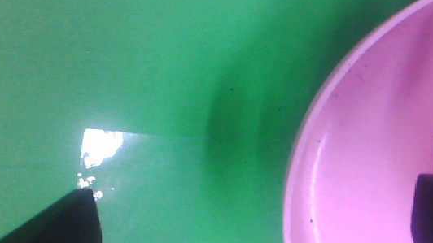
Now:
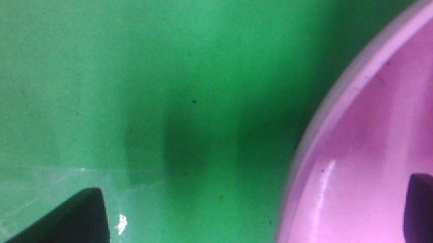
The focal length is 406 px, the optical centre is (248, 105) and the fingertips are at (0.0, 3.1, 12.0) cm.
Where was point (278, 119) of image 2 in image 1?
[289, 105]
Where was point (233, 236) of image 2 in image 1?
[252, 192]
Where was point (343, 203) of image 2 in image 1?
[333, 168]
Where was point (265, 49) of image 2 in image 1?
[284, 53]
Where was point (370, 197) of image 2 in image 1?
[353, 165]
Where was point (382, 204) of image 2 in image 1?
[359, 169]
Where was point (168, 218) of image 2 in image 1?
[205, 176]
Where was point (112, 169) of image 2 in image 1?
[170, 136]
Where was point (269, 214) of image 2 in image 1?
[279, 176]
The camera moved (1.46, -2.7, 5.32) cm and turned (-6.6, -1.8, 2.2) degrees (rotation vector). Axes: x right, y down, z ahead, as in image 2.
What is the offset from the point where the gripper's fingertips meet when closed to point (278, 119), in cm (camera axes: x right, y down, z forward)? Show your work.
In image 1: (289, 105)
Lens distortion: small
With the camera's turn undone = (289, 105) rotated by (6.6, 1.8, -2.2) degrees = (301, 56)
Disparity in y = 56 - 119 = -63 px
Pixels from centre = 56 - 105 = -49 px
Depth = (focal length * move down - pixels from centre * move ahead) / disparity = (406 * (-2.7) - (-49) * 5.32) / (-63) = (-1096.2 - (-260.68)) / (-63) = -835.52 / (-63) = 13.3 cm
Right of the camera = (x - centre x) * depth / focal length = (278 - 248) * 13.3 / 406 = 1.0 cm
Down from the camera = (y - centre y) * depth / focal length = (119 - 105) * 13.3 / 406 = 0.5 cm
From the fingertips = (right, down, depth) - fingertips = (1.0, 0.5, 13.3) - (0.0, 3.1, 12.0) = (1.0, -2.6, 1.3) cm
Between the fingers? no
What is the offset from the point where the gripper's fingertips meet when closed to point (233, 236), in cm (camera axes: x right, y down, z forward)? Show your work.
In image 1: (252, 192)
Lens distortion: small
With the camera's turn undone = (252, 192) rotated by (6.6, 1.8, -2.2) degrees = (267, 144)
Disparity in y = 144 - 236 = -92 px
Pixels from centre = 144 - 105 = 39 px
Depth = (focal length * move down - pixels from centre * move ahead) / disparity = (406 * (-2.7) - 39 * 5.32) / (-92) = (-1096.2 - 207.48) / (-92) = -1303.68 / (-92) = 14.2 cm
Right of the camera = (x - centre x) * depth / focal length = (233 - 248) * 14.2 / 406 = -0.5 cm
Down from the camera = (y - centre y) * depth / focal length = (236 - 105) * 14.2 / 406 = 4.6 cm
From the fingertips = (right, down, depth) - fingertips = (-0.5, 4.6, 14.2) - (0.0, 3.1, 12.0) = (-0.5, 1.5, 2.2) cm
Between the fingers? no
